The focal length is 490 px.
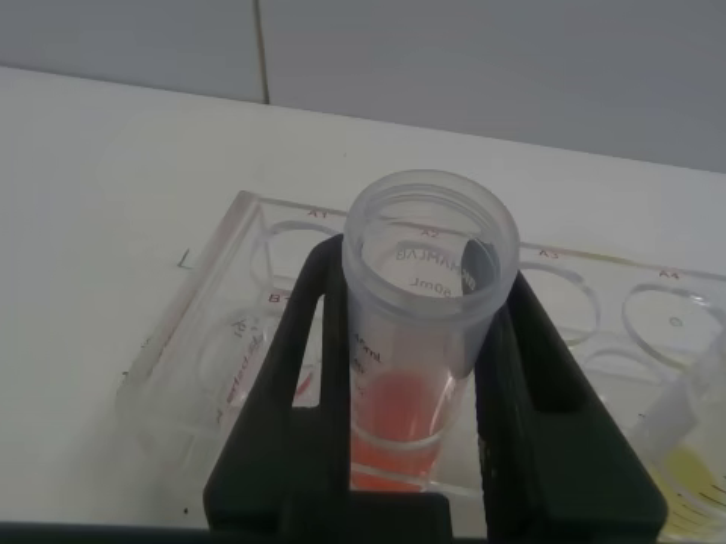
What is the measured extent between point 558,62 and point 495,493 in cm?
26.6

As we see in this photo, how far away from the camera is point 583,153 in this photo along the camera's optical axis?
1.032ft

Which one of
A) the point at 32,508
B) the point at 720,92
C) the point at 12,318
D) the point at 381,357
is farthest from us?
the point at 720,92

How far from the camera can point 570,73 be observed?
0.28 meters

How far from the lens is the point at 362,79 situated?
12.29 inches

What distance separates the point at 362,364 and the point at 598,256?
189 millimetres

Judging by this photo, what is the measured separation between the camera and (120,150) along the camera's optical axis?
0.30m

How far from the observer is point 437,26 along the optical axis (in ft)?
0.92

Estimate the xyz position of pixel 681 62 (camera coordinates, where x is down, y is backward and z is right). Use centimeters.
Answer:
(-11.5, -26.7, 17.5)

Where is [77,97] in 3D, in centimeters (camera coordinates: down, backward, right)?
(-12.1, -33.9, -19.7)

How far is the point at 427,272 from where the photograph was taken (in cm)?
12.1

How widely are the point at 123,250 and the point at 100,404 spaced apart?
8.5cm

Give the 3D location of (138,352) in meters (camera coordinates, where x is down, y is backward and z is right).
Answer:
(0.033, -0.203, -0.093)

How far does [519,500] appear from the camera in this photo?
0.07 m

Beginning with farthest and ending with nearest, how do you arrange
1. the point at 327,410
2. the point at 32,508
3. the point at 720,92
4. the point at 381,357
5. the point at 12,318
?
the point at 720,92, the point at 12,318, the point at 32,508, the point at 381,357, the point at 327,410

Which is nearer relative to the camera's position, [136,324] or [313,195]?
[136,324]

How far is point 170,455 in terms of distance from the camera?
173 mm

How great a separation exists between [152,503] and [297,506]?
12.6 centimetres

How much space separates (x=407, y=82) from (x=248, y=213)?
0.433 feet

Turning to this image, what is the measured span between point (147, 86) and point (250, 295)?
0.21 m

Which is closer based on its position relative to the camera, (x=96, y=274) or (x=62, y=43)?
(x=96, y=274)

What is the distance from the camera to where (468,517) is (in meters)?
0.16

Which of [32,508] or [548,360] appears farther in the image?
[32,508]
